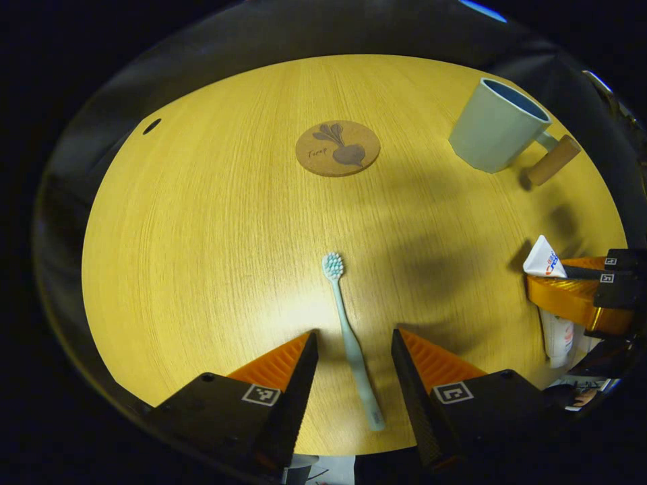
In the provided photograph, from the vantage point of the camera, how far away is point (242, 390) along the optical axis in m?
0.065

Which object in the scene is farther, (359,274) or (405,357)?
(359,274)

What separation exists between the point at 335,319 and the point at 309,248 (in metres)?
0.062

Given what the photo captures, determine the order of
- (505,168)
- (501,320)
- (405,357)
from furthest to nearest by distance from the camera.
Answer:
(505,168), (501,320), (405,357)

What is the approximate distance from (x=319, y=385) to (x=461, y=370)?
105mm

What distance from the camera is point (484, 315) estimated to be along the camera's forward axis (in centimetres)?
12.8

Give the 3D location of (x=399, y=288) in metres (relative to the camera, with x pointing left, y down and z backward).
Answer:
(-0.054, 0.038, -0.145)

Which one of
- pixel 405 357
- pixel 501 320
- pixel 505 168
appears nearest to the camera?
pixel 405 357

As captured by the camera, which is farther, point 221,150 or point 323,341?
point 221,150

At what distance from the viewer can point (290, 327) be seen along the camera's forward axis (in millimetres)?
145

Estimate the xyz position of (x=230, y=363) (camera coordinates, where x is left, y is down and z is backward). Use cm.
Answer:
(8.1, 11.1, -14.0)

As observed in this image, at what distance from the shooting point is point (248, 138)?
20.7cm

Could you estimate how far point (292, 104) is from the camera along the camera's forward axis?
0.725 ft

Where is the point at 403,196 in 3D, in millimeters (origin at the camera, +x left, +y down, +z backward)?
(-65, -44, -166)

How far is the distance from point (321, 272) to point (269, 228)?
58 mm

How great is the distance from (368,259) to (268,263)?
2.96 inches

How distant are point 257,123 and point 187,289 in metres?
0.217

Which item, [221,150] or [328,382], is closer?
[328,382]

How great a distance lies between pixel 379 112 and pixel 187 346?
338 millimetres

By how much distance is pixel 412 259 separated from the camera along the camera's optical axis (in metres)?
0.150

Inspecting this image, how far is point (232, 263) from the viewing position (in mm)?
164

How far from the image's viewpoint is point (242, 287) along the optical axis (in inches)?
6.20

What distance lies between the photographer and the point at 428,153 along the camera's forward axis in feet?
0.580
